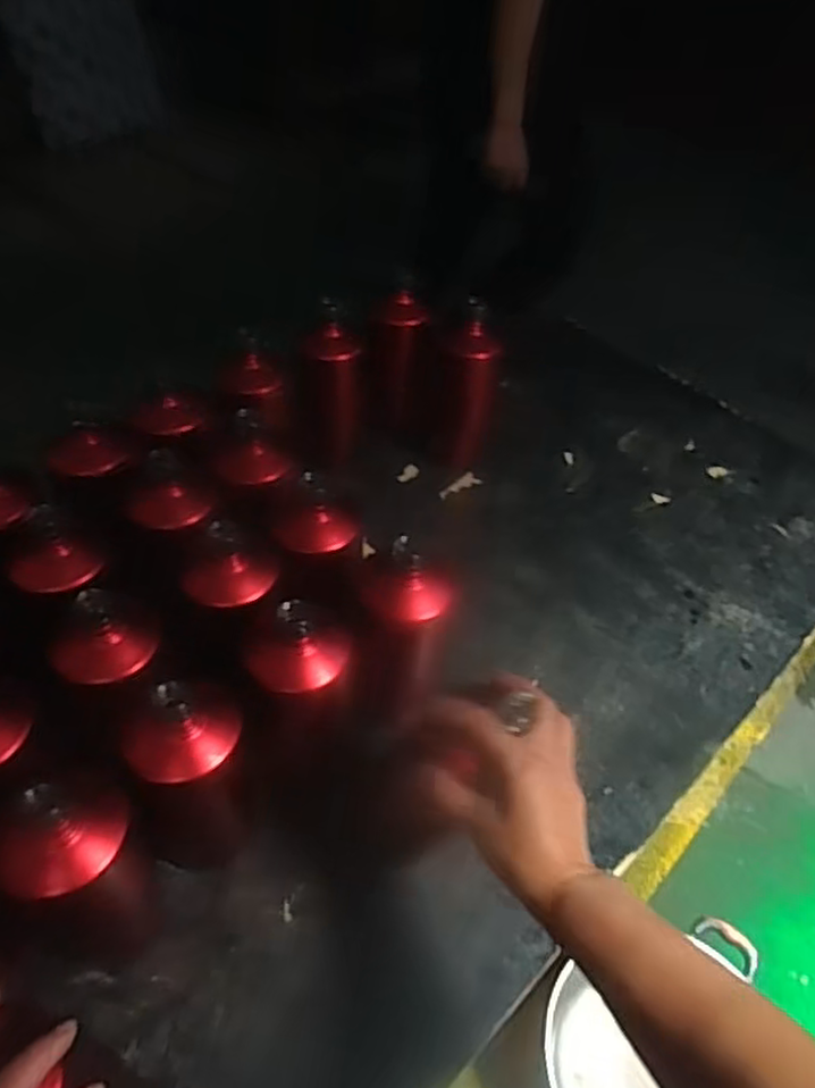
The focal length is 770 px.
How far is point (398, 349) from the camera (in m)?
0.939
